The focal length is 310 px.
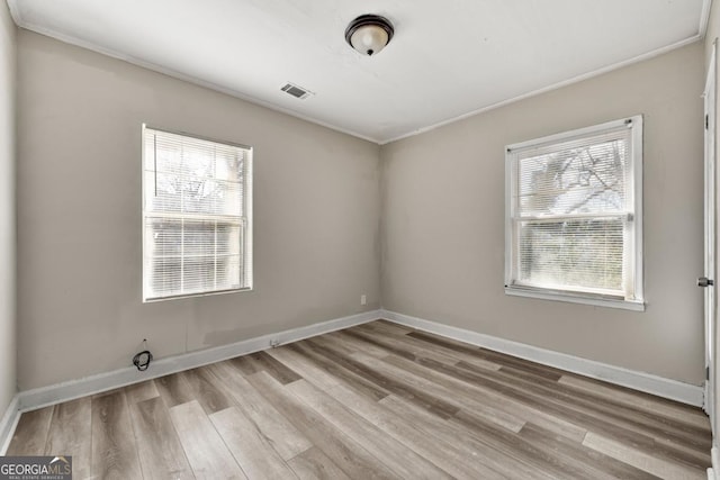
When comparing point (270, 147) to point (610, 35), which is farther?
point (270, 147)

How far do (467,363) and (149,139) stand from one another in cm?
342

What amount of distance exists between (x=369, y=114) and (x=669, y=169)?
8.74ft

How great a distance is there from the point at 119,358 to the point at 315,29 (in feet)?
9.37

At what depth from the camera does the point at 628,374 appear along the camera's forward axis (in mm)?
2422

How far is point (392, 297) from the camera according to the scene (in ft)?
14.2

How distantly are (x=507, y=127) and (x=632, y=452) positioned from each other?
2.73 metres

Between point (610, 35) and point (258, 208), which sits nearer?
point (610, 35)

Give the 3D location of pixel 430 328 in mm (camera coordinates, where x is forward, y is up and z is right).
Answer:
(3812, -1106, 875)

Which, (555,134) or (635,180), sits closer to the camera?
(635,180)

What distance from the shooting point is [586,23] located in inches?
79.7

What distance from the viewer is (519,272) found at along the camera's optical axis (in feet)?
10.1

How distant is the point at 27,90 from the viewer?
206 centimetres

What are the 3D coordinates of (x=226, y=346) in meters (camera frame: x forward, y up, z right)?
(2.95, -1.03, -1.28)

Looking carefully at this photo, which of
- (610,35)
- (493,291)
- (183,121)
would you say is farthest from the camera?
(493,291)

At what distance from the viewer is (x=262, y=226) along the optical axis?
321 centimetres

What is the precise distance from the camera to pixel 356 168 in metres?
4.17

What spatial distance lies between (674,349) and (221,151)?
4065 mm

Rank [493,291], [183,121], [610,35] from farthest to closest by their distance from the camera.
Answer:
[493,291] → [183,121] → [610,35]

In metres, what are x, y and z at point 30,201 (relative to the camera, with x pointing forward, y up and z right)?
(2.06, 0.26, -2.21)

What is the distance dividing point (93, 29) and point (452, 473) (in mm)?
3528

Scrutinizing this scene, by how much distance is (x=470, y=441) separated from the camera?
1.78 metres

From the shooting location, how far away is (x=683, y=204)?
86.6 inches
